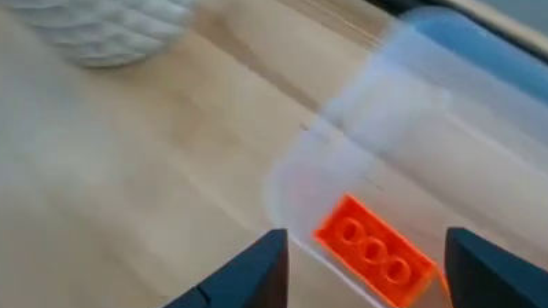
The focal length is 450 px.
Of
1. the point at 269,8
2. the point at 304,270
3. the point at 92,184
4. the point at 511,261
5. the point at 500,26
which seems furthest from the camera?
the point at 269,8

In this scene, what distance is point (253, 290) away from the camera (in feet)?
0.241

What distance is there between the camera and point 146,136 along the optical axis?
1.122 ft

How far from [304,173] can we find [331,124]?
41 millimetres

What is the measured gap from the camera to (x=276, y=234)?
0.104m

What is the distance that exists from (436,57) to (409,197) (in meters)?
0.110

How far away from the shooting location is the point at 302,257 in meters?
0.279

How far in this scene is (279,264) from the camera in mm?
89

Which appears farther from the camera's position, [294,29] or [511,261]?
[294,29]

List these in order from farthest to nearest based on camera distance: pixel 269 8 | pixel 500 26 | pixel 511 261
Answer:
pixel 269 8
pixel 500 26
pixel 511 261

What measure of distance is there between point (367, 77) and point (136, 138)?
17.5cm

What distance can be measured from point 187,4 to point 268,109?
11.2cm

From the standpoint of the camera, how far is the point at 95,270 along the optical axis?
0.308m

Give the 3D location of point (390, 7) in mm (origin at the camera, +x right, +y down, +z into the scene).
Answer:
(90, -112, 335)

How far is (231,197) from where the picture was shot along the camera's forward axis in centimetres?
30.7

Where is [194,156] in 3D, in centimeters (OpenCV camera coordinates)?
(-5.5, 0.2, 32.6)

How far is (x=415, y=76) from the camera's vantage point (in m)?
0.311

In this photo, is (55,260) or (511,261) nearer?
(511,261)

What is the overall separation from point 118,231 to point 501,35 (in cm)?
29.9

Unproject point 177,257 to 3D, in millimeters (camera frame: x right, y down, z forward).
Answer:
(-62, 68, 298)

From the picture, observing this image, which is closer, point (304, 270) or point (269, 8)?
point (304, 270)

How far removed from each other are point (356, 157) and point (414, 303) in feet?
0.328

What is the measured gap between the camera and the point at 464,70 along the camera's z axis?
0.995 feet
